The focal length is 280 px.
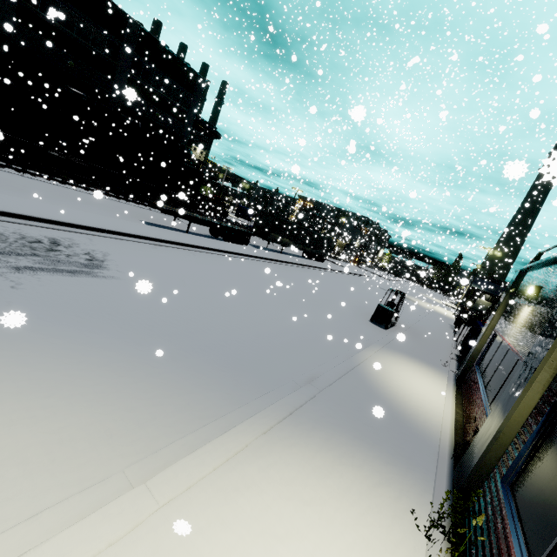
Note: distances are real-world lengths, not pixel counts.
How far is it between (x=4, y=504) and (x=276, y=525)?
2764 millimetres

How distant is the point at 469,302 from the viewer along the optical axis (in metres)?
10.3

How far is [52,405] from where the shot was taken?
3.87 m

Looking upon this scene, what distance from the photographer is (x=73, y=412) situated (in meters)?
3.88

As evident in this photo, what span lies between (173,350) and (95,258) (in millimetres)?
5569

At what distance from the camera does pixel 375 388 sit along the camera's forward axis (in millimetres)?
7613

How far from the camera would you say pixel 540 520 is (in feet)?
10.4

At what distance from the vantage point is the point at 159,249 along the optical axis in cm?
1379

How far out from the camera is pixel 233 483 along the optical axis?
3.50 metres

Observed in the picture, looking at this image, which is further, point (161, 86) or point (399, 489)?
point (161, 86)

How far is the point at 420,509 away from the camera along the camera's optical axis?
4.25 m

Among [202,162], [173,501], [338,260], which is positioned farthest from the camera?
[338,260]

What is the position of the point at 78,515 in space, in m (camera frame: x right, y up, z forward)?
(-2.00, -2.37, 2.78)

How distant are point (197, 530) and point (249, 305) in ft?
26.9

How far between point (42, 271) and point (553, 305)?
12232 millimetres

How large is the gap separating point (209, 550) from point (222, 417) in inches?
79.9

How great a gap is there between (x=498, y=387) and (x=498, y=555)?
16.2 ft

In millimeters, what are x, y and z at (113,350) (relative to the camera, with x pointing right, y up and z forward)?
(-3211, -1398, 5422)

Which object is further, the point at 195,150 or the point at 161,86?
the point at 195,150

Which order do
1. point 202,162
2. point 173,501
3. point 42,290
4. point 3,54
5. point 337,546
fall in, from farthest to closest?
point 202,162
point 3,54
point 42,290
point 337,546
point 173,501

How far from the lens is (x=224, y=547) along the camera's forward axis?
281cm

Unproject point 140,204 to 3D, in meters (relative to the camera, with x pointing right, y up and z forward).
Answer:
(-12.00, 6.40, 24.23)

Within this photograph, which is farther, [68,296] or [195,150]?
[195,150]
